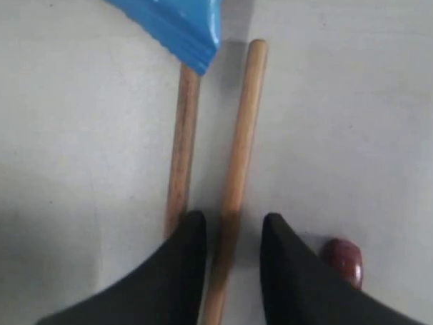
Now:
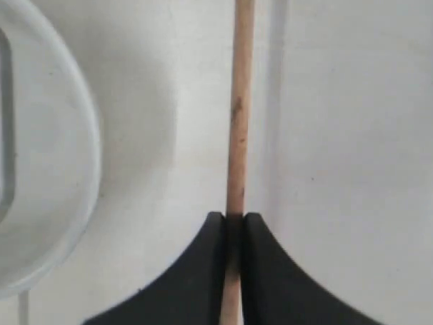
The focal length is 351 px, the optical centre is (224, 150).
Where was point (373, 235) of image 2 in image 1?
out of view
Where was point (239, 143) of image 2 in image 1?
moved
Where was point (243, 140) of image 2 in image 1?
moved
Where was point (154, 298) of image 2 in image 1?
on the gripper
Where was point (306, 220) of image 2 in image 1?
out of view
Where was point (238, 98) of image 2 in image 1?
moved
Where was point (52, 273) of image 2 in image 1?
out of view
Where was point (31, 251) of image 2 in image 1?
out of view
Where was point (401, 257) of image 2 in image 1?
out of view
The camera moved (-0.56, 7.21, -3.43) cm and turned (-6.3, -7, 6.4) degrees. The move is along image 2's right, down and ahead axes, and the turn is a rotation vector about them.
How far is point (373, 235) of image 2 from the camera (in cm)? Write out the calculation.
Match in image 1: out of view, so can't triangulate
Depth ~ 17.6 cm
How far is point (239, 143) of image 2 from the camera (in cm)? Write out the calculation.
Match in image 1: it moved, so can't triangulate
Depth ~ 11.4 cm
